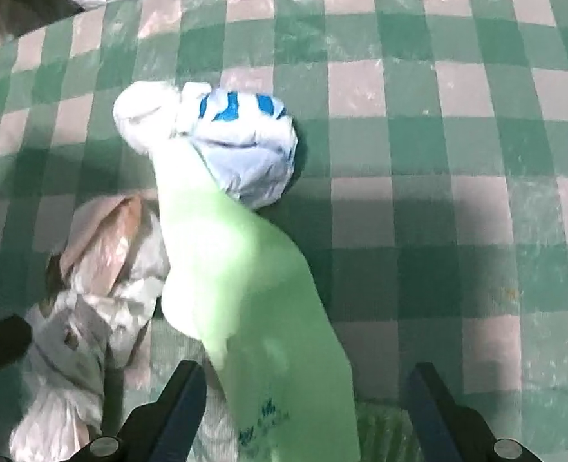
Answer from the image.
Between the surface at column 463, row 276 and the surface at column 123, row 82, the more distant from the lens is the surface at column 123, row 82.
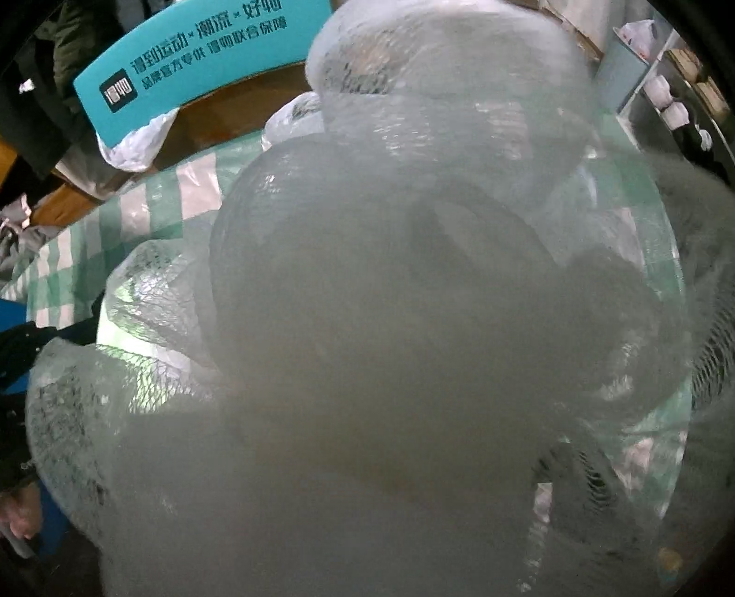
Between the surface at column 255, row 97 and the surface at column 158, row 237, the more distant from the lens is the surface at column 255, row 97.
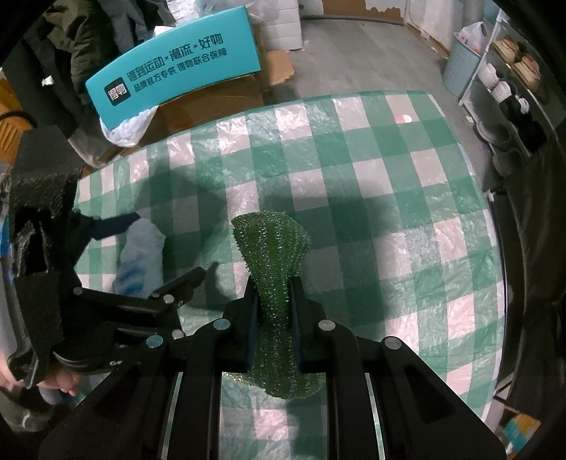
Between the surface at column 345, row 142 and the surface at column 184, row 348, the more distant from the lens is the surface at column 345, row 142.
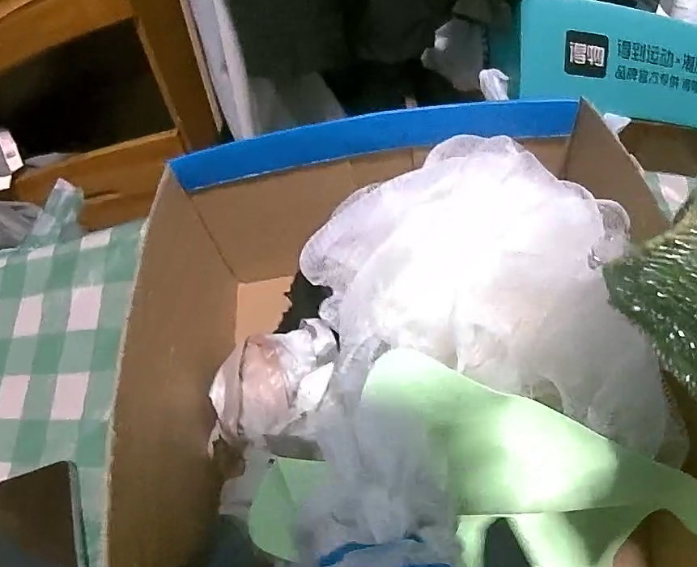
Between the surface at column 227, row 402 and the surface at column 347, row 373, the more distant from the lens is the surface at column 227, row 402.
